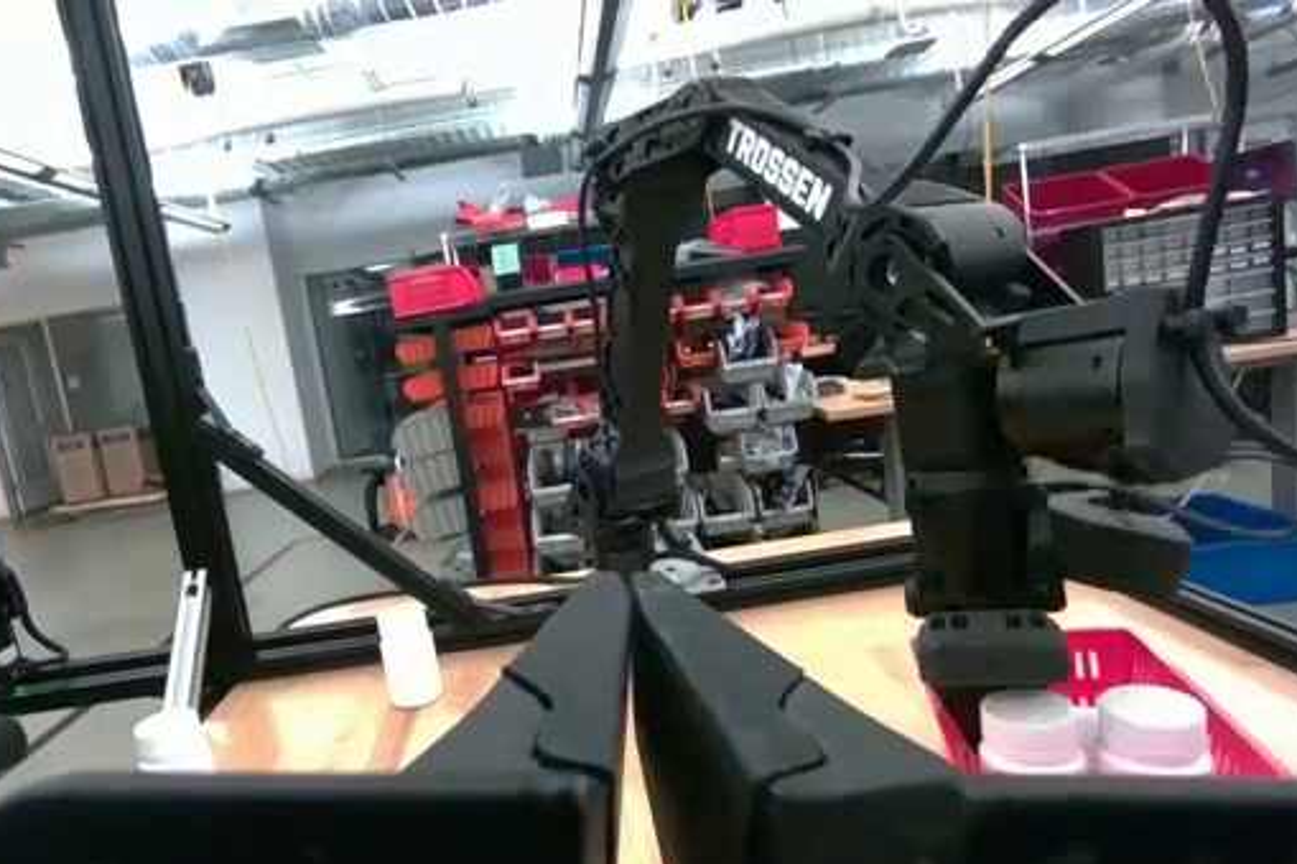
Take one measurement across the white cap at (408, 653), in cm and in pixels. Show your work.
Actual size ≈ 7.8 cm
Endpoints: (399, 606), (419, 706)
Apparent size = sqrt((419 - 399)^2 + (706 - 606)^2) = 102 px
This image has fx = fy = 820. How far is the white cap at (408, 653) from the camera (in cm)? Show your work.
Distance from the camera = focal length * actual size / apparent size = 820 * 7.8 / 102 = 62.7 cm
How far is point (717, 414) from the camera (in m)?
2.243
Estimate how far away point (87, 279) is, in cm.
484.0
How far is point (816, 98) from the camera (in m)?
4.744
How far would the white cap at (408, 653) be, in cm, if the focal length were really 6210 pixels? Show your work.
Distance from the camera = focal length * actual size / apparent size = 6210 * 7.8 / 102 = 474.9 cm
